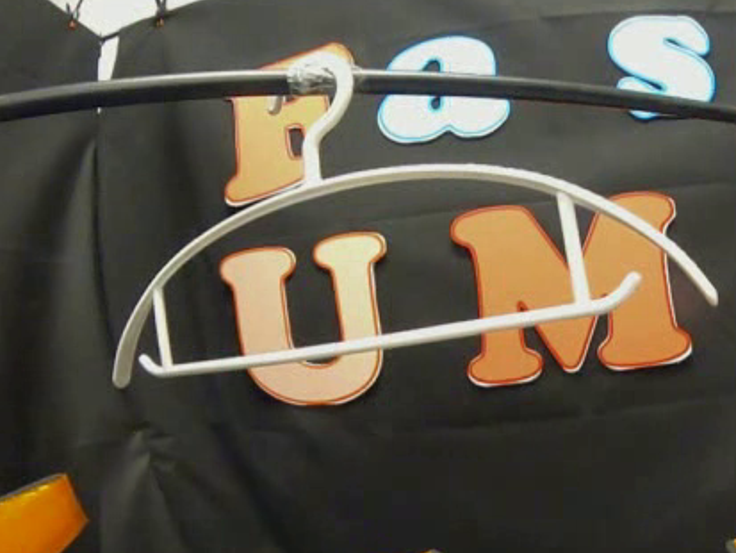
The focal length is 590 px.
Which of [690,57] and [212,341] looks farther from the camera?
[212,341]

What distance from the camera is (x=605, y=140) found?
0.91 meters

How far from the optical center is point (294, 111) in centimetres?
108.8

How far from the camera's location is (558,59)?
967 mm

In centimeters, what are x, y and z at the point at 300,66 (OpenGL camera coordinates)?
(-5.3, 15.1, -34.9)

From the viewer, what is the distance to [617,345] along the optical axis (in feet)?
2.70

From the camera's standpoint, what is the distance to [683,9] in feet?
2.95

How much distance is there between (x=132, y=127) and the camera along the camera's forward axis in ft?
3.84

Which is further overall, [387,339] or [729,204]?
[729,204]

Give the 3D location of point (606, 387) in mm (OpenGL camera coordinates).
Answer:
(367, -202, -816)

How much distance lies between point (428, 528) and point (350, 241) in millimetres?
586

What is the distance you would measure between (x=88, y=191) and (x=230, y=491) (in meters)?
0.75

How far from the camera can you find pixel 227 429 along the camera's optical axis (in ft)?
3.50

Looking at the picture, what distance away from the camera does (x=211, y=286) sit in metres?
1.12

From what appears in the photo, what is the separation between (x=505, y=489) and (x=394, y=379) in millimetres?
278

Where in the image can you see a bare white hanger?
[421, 259]

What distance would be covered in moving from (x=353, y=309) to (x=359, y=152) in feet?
1.08

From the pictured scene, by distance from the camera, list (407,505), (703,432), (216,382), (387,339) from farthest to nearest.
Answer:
(216,382)
(407,505)
(703,432)
(387,339)

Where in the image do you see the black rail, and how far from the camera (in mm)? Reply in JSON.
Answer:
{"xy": [494, 84], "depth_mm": 378}
